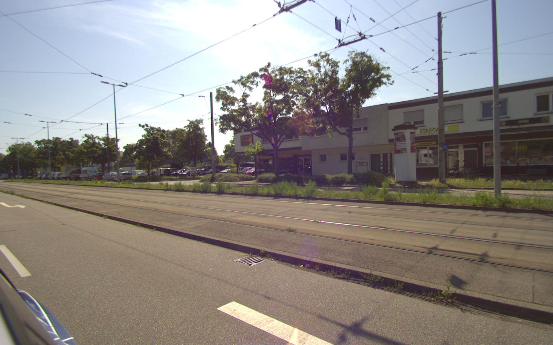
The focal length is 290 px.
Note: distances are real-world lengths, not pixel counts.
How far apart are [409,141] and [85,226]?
19.1 meters

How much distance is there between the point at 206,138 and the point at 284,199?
37238mm

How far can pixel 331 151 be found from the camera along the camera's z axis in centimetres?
3357

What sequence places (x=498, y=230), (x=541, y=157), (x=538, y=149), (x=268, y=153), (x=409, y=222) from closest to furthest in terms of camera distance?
1. (x=498, y=230)
2. (x=409, y=222)
3. (x=541, y=157)
4. (x=538, y=149)
5. (x=268, y=153)

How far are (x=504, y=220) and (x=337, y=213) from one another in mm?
4155

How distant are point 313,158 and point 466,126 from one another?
1617cm

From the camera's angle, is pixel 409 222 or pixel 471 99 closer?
pixel 409 222

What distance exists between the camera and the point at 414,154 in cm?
1982

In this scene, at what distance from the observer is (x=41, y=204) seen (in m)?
15.8

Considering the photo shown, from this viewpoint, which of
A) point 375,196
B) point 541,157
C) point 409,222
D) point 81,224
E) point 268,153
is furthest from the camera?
point 268,153

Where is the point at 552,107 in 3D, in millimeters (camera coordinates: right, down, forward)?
(19551, -4336, 20044)

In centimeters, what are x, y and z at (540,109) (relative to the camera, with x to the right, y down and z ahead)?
(2190, -492, 2344)

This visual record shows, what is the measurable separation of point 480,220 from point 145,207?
1174 cm

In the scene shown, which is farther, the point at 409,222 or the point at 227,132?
the point at 227,132

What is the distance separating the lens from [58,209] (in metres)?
13.2

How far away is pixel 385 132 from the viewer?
90.0 ft

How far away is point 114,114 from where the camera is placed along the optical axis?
29.0 meters

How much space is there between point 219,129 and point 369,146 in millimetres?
15362

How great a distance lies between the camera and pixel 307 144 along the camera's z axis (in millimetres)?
33349

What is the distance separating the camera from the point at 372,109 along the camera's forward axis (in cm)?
2817

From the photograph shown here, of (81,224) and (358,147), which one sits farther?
(358,147)

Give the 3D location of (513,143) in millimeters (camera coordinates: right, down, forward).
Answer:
(22367, -2530, 26607)

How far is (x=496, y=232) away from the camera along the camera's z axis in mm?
5885
